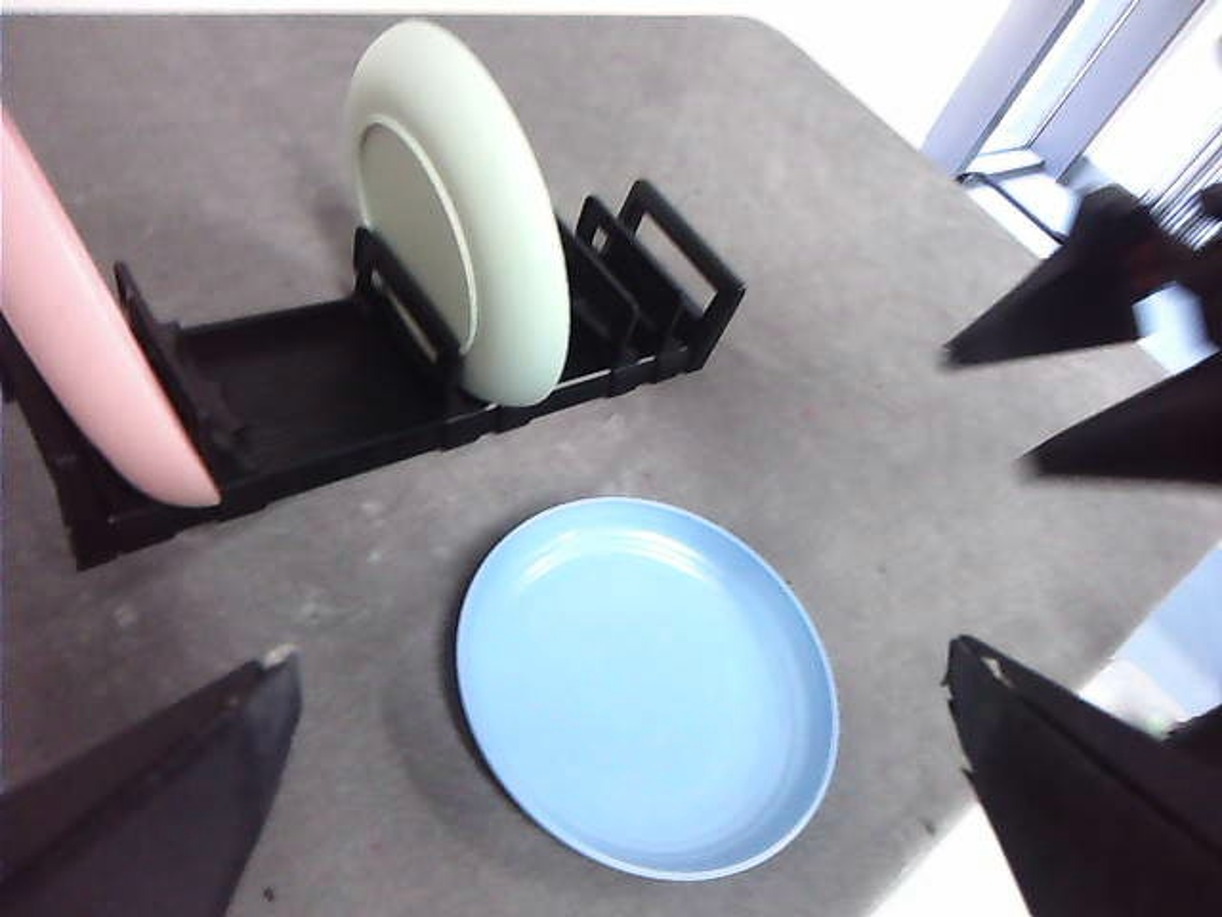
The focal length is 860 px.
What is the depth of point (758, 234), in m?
0.778
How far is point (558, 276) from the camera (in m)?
0.389
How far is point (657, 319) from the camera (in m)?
0.585
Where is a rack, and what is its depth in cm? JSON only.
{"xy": [382, 390], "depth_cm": 50.9}
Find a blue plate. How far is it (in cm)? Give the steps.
Position in the image: (648, 681)
Edge pixels: (499, 541), (794, 837)
Size in the image = √((794 - 499)² + (837 - 541)²) = 418 px
Physical size ≈ 20.1 cm
Depth = focal length · physical size / size in the image = 860 · 20.1 / 418 = 41.4 cm
